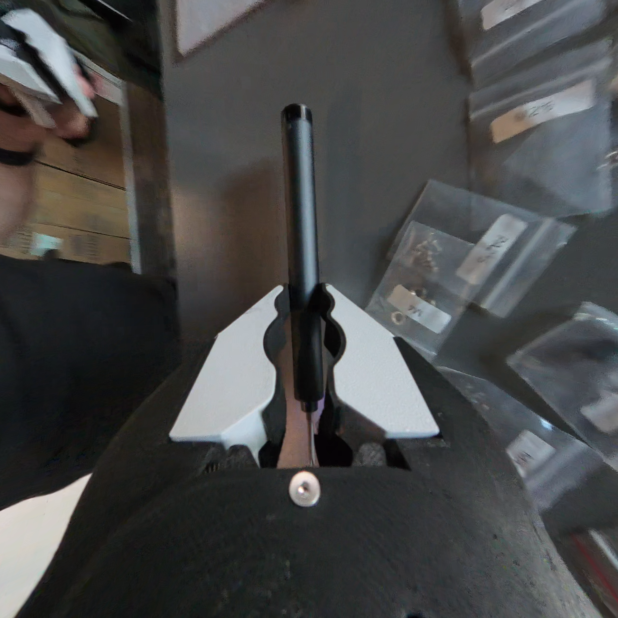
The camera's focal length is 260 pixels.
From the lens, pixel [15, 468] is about 23.9cm away.
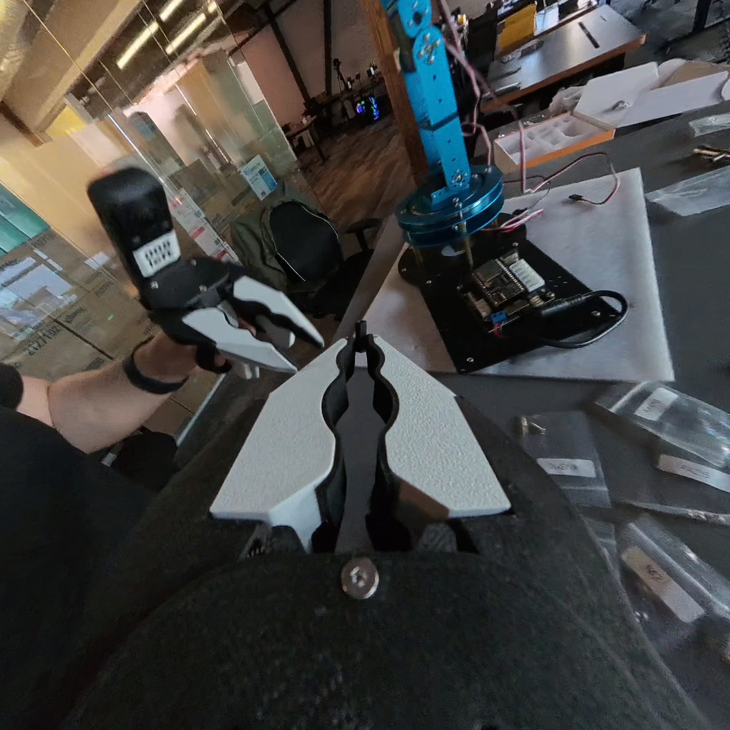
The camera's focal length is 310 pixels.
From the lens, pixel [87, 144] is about 189.7cm away.
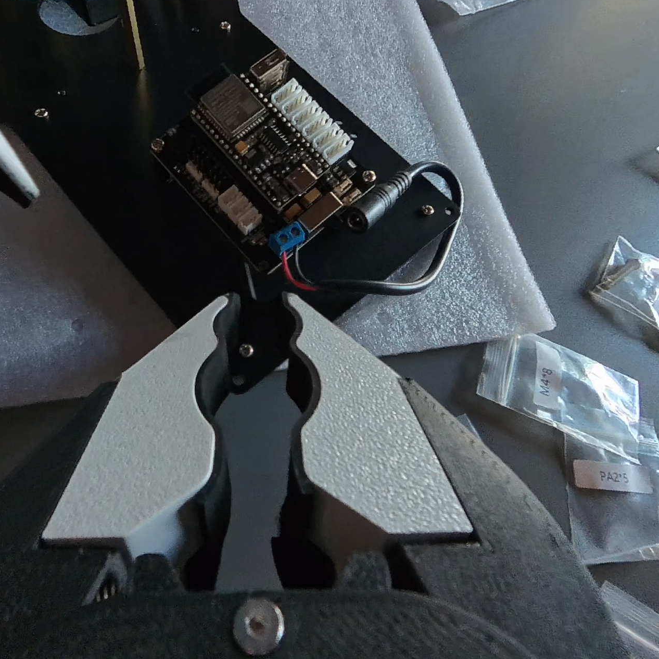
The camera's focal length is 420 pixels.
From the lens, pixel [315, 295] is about 16.6cm away.
